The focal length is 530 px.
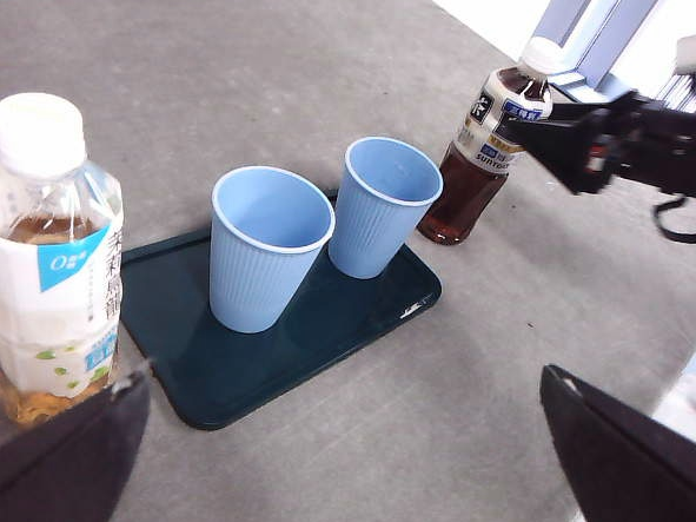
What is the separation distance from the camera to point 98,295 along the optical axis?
250 millimetres

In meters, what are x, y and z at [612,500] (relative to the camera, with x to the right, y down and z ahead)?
(0.046, 0.042, 0.095)

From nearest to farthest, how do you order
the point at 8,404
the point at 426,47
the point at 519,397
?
the point at 8,404
the point at 519,397
the point at 426,47

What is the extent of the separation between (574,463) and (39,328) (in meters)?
0.232

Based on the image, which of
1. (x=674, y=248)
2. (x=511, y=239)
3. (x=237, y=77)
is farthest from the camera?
(x=674, y=248)

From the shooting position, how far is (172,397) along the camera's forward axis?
363mm

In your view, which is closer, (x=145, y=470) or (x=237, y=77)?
(x=145, y=470)

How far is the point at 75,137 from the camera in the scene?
20.6cm

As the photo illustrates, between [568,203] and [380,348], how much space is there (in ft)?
1.311

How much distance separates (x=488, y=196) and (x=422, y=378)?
198 millimetres

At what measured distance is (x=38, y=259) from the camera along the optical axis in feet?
0.706

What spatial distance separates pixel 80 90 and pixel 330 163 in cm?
27.0

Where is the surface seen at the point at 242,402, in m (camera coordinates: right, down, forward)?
(-0.074, 0.099, 0.377)

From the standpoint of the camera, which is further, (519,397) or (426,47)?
(426,47)

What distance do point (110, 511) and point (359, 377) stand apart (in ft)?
1.070

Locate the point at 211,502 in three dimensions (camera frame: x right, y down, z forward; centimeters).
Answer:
(-8.4, 14.8, 33.2)

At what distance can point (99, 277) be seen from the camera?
0.242 m

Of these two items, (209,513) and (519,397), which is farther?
(519,397)

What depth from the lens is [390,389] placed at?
42.7cm

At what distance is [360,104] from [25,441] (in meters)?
0.678

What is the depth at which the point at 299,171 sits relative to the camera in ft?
1.905

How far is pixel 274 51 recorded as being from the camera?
0.741 metres

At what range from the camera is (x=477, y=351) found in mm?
484
